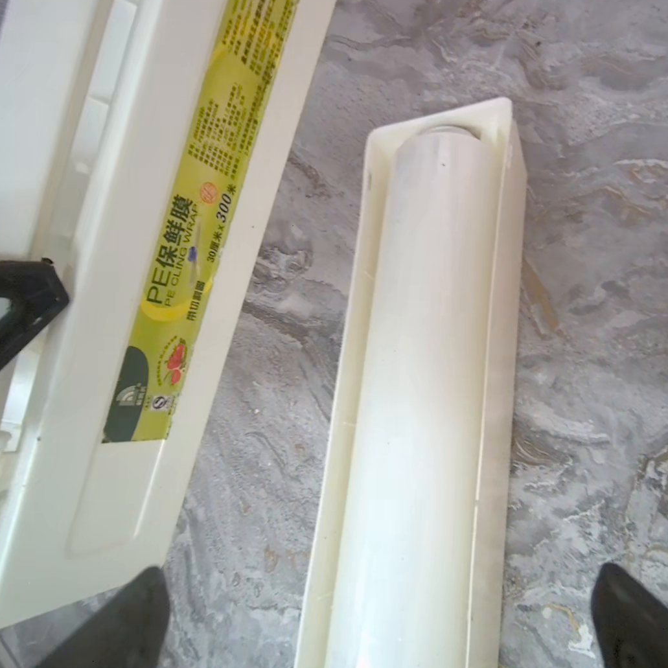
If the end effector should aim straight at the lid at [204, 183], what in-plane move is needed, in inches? You'd go 2.7 inches left and 2.6 inches up.
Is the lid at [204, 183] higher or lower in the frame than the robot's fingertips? In the frame, the lid at [204, 183] appears higher than the robot's fingertips.
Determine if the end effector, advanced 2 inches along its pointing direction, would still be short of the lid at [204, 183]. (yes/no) Yes.
